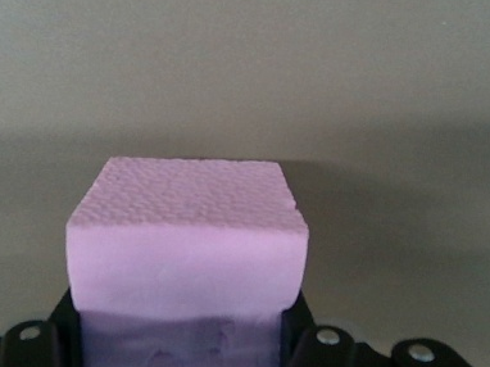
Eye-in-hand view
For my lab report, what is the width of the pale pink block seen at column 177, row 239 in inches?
Approximately 2.3 inches.
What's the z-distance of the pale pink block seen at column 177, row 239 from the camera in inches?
That's 4.8 inches.
